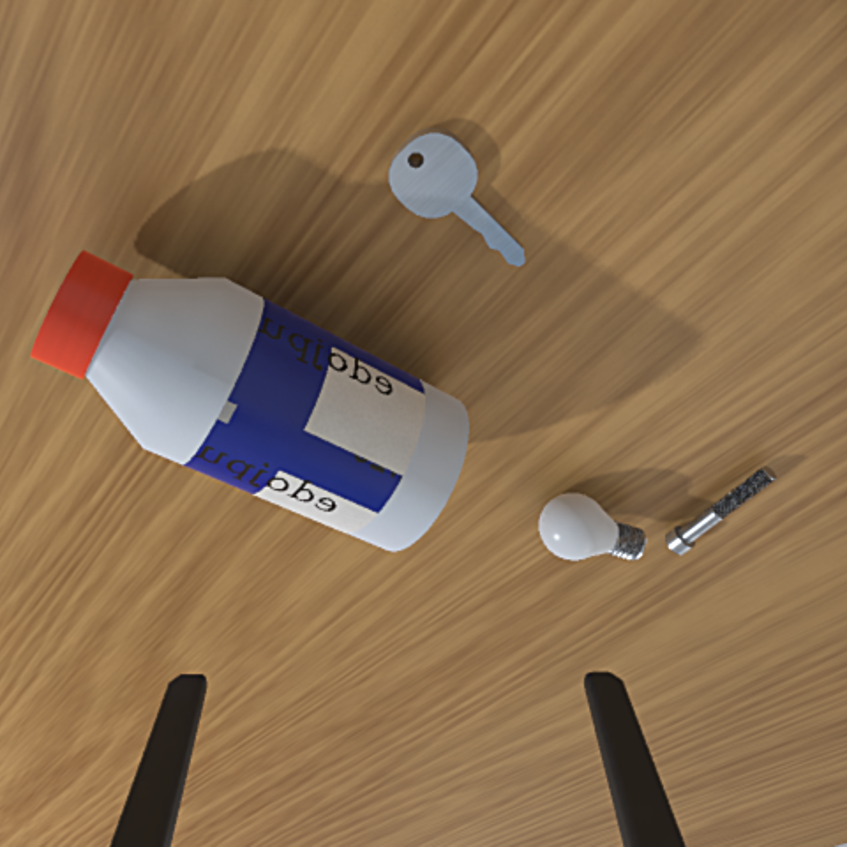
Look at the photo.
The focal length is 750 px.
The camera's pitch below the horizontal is 47°.
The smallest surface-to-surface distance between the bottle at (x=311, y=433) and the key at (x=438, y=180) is 3.9 cm.
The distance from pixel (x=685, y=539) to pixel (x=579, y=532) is 5.0 cm.
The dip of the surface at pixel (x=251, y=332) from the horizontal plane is 74°.
